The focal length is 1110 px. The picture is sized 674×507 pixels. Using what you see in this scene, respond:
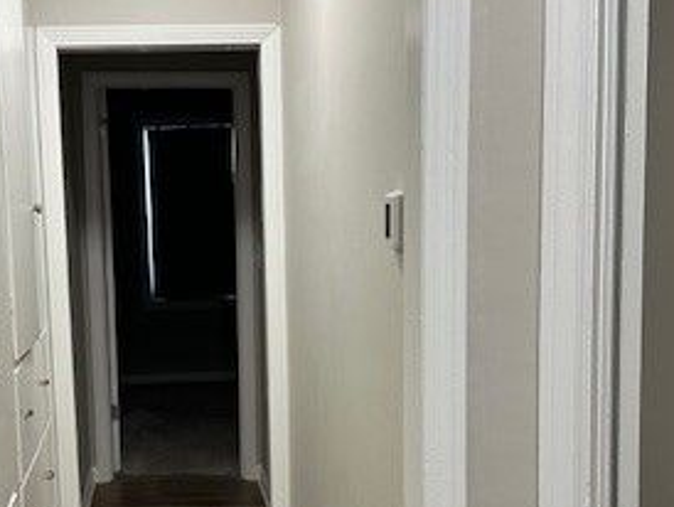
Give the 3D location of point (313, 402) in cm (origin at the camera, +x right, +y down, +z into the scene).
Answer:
(-8, 47, 351)

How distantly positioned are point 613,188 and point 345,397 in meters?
1.42

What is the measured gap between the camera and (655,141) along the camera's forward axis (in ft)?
13.5

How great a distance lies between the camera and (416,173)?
167cm

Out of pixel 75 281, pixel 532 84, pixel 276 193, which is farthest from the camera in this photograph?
pixel 75 281

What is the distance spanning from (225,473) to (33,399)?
246 cm

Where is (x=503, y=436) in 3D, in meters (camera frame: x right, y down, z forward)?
(0.24, 0.27, 1.65)

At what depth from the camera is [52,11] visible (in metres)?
3.84

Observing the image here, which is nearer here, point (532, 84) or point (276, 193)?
point (532, 84)

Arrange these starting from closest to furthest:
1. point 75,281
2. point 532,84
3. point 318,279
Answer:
1. point 532,84
2. point 318,279
3. point 75,281

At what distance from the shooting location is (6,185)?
2.84m

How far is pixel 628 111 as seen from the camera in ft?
5.51

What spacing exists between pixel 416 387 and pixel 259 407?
3864 millimetres

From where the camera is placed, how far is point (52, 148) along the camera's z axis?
152 inches

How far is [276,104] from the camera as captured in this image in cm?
396

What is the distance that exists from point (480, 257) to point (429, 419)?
0.25m

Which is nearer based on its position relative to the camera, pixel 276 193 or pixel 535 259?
pixel 535 259

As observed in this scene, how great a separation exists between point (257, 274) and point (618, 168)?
11.8 feet

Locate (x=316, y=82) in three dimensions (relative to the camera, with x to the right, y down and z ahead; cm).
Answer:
(-7, -49, 328)

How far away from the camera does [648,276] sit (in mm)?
4143

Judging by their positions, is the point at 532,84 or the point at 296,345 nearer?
the point at 532,84

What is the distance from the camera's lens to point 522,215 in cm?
164

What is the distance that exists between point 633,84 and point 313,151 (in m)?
1.75
